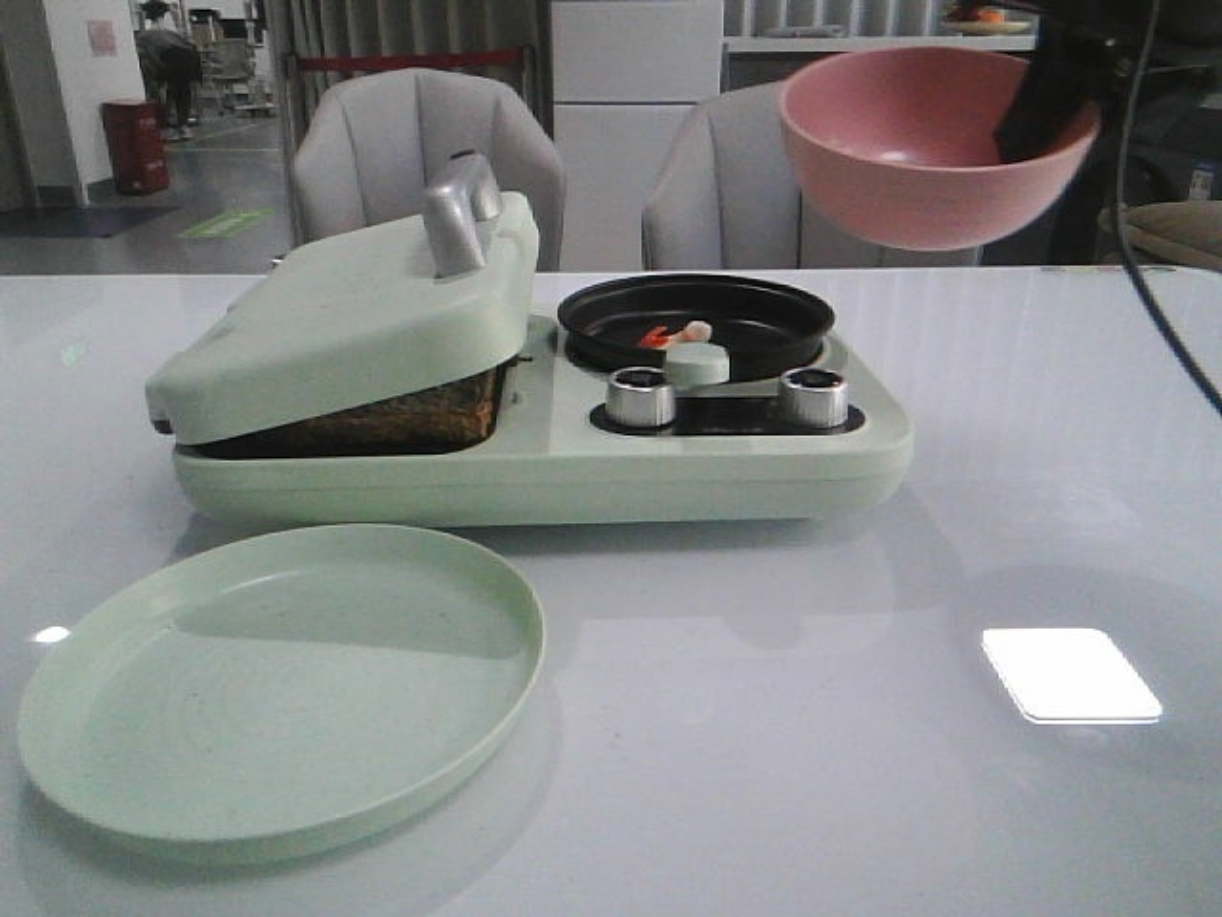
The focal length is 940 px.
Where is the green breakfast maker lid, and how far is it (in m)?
(373, 321), 0.406 m
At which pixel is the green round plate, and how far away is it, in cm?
(277, 688), 35.6 cm
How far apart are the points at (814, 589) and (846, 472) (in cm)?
5.6
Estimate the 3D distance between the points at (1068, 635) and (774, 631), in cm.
12.4
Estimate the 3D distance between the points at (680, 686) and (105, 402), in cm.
49.1
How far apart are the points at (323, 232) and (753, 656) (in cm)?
149.0
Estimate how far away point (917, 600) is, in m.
0.424
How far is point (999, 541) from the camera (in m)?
0.470
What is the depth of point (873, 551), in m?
0.463
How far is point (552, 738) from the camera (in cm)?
34.5
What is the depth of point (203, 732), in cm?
33.4
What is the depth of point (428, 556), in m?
0.429
